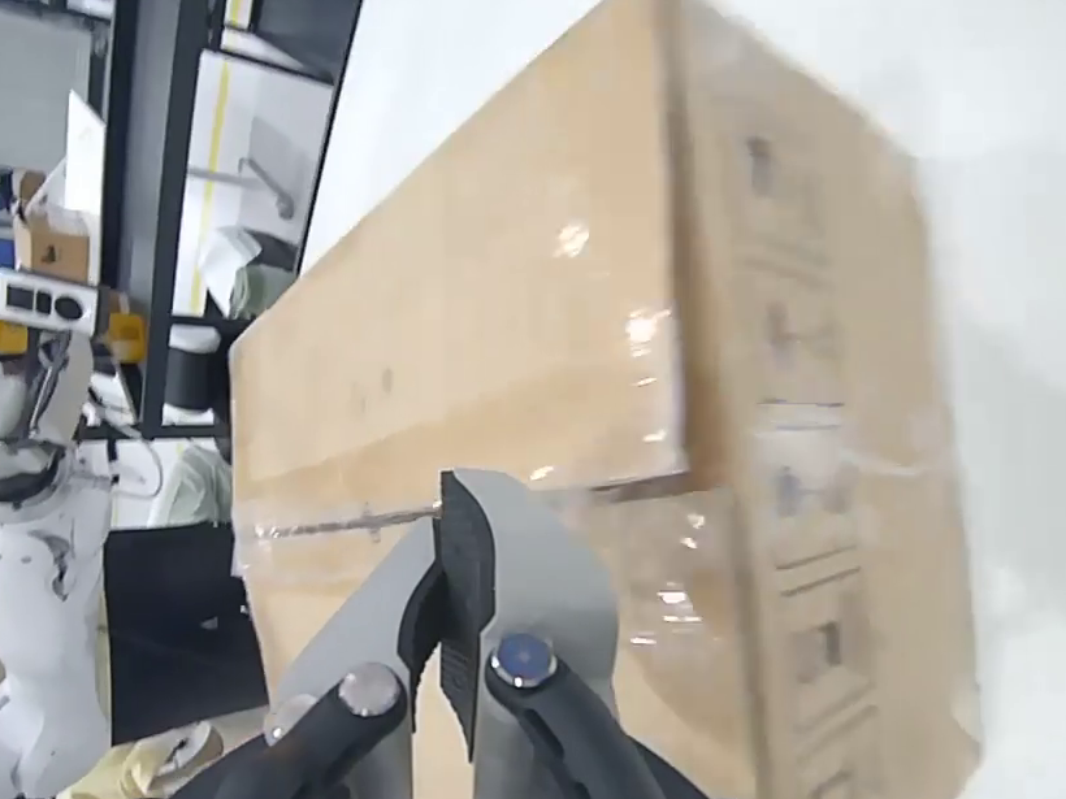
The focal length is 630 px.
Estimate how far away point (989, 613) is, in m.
0.228
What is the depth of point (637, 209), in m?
0.157
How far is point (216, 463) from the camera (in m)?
1.517
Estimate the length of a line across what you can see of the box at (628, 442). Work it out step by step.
Real size ≈ 31.0 cm
Edge pixels: (348, 234), (977, 703)
Apparent size = √((977 - 348)² + (703 - 234)²) = 785 px
